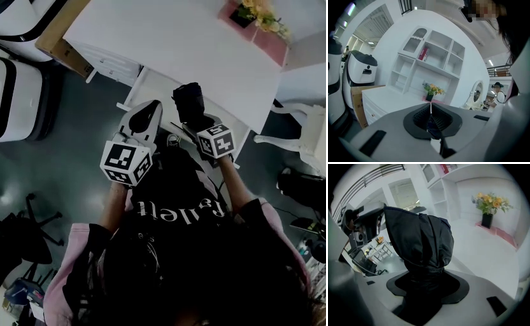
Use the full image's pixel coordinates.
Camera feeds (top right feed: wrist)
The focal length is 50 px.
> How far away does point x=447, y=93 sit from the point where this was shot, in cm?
It's about 84.3 centimetres away.
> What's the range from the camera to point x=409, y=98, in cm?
About 56.6 centimetres.
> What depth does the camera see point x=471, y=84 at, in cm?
99.9 centimetres, roughly.
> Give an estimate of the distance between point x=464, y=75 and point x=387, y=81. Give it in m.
It's about 1.455 metres.
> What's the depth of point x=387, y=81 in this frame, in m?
It's about 0.553 metres away.
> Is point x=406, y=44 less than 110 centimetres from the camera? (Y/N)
Y
